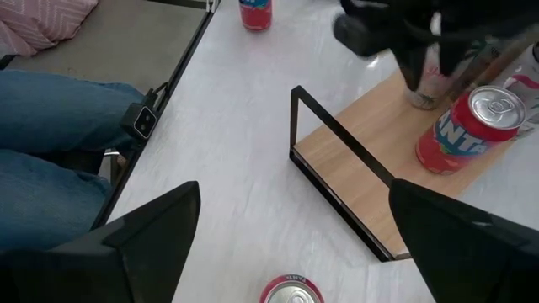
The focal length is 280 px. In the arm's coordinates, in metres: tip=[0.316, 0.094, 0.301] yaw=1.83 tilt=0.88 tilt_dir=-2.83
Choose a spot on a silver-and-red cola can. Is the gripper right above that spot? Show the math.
Silver-and-red cola can: pixel (480, 123)
Spot straight below the gripper: (288, 275)
Error right in the image ≈ 0.201 m
Error up in the image ≈ 0.128 m
Image right, in the arm's axes = (cos(yaw), sin(yaw)) = (cos(1.83), sin(1.83)) = (-0.256, 0.967)
Image up, in the arm's axes = (-sin(yaw), cos(yaw)) = (-0.967, -0.256)
Move = error right × image right + error up × image up = 0.201 × (-0.256, 0.967) + 0.128 × (-0.967, -0.256) = (-0.175, 0.162) m
Target = tip + move = (0.316, 0.094) + (-0.175, 0.162) = (0.141, 0.256) m
Distance to move = √((-0.175)² + 0.162²) = 0.238 m
Lined up (within 0.02 m)? 0.238 ≥ 0.02, so no
